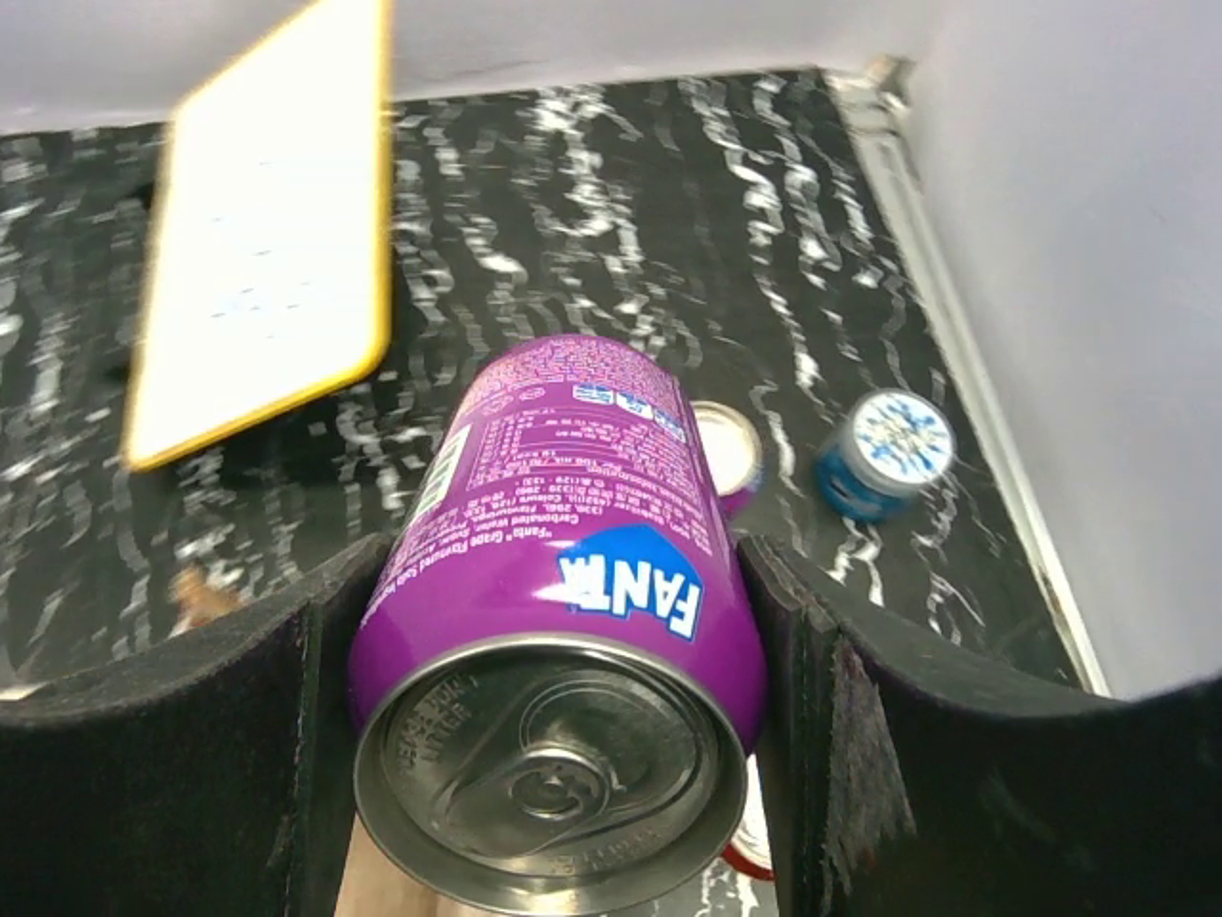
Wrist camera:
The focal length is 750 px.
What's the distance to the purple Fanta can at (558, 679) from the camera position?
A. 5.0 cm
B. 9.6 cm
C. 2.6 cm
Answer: B
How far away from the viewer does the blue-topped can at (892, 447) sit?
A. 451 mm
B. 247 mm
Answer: A
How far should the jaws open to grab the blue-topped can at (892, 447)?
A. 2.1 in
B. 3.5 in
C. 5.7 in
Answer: B
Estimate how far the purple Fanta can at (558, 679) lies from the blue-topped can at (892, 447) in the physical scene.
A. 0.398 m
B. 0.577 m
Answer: A
